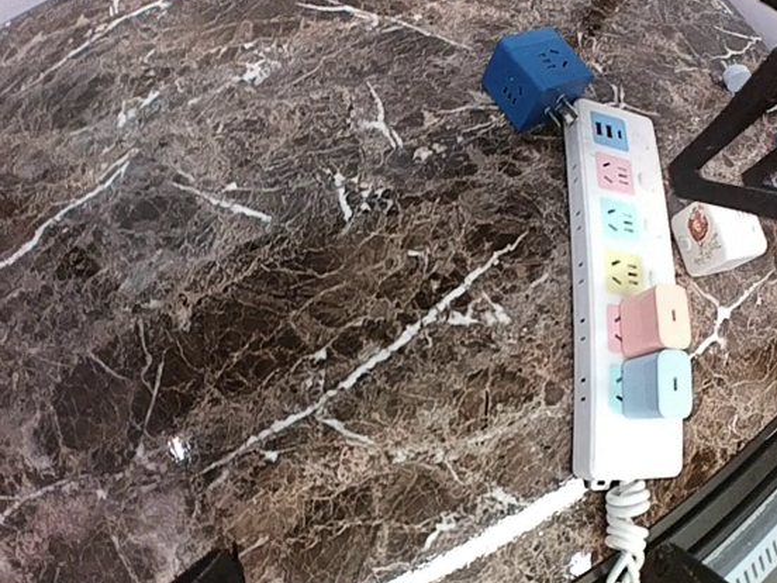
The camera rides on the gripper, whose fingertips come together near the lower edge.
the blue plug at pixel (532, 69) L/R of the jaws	right
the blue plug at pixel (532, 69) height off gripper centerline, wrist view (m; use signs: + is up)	+0.131
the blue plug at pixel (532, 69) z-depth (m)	0.323
